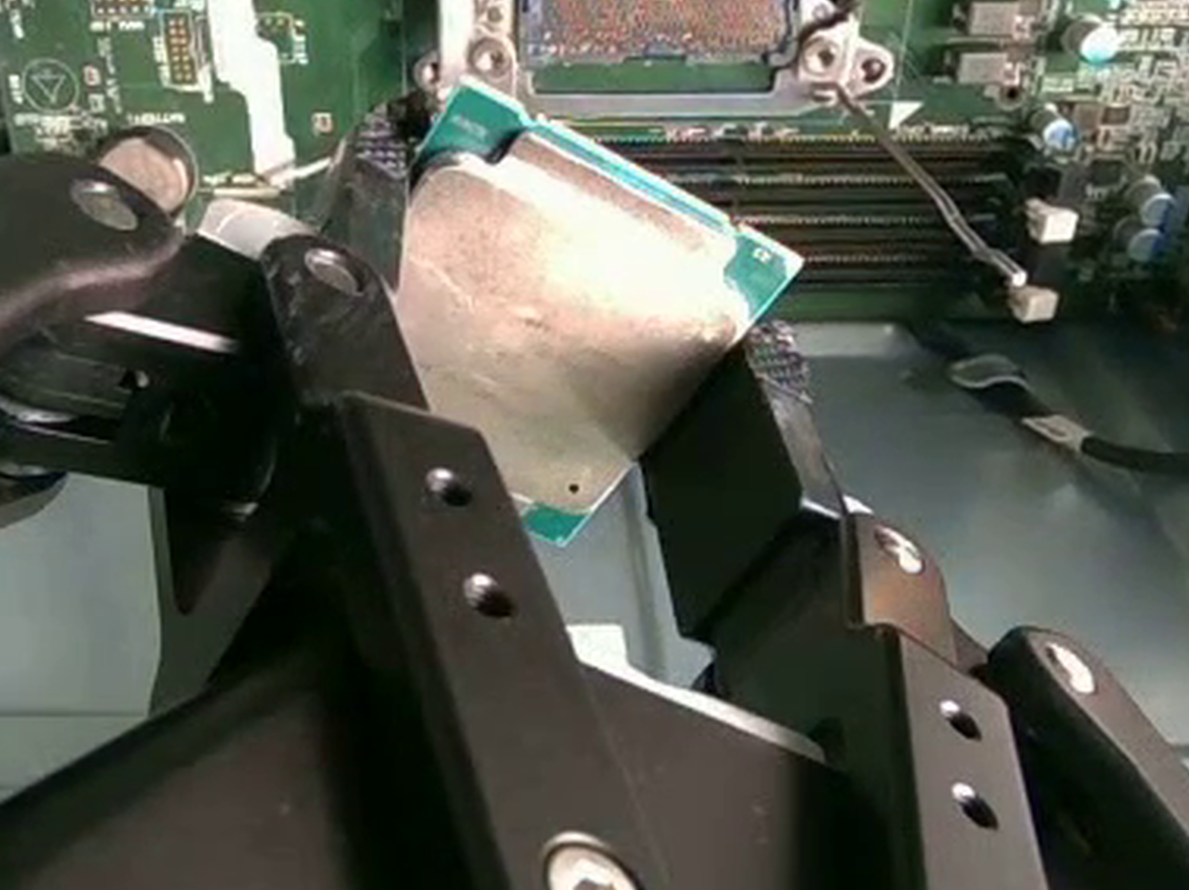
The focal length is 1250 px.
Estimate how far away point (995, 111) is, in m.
0.273
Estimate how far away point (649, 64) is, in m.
0.268
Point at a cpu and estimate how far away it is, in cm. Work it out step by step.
Position in the image: (567, 312)
Edges: (411, 168), (680, 404)
Span in pixels = sqrt((680 - 411)^2 + (404 - 168)^2) = 358 px
True span ≈ 4.2 cm
Distance = focal length * true span / span in pixels = 1250 * 4.2 / 358 = 14.7 cm
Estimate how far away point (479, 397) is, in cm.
14.8
